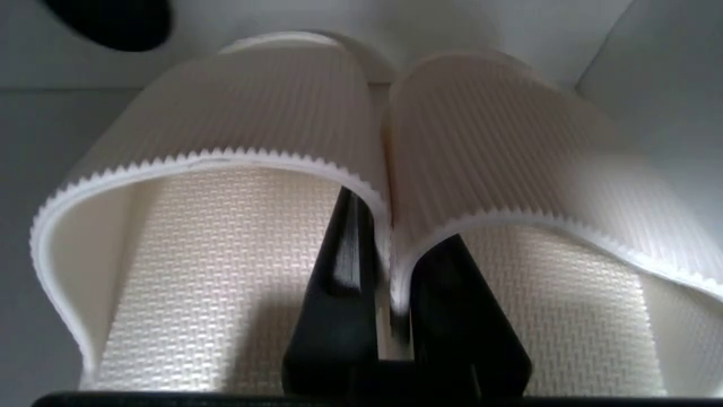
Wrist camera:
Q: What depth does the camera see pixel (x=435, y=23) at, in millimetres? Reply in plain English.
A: The estimated depth of pixel (x=435, y=23) from the camera is 177 mm.
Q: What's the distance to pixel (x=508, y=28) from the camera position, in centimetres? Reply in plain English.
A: Looking through the camera, pixel (x=508, y=28) is about 17.9 cm away.
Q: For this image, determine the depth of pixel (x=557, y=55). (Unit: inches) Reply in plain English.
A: Relative to the camera, pixel (x=557, y=55) sits at a depth of 7.5 in.
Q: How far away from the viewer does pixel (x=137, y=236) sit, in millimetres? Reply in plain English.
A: In this image, the depth of pixel (x=137, y=236) is roughly 125 mm.
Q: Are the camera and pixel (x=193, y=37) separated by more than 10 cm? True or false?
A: True
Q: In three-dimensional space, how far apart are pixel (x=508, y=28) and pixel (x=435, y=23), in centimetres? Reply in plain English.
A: As the crow flies, pixel (x=508, y=28) to pixel (x=435, y=23) is 3.6 cm.
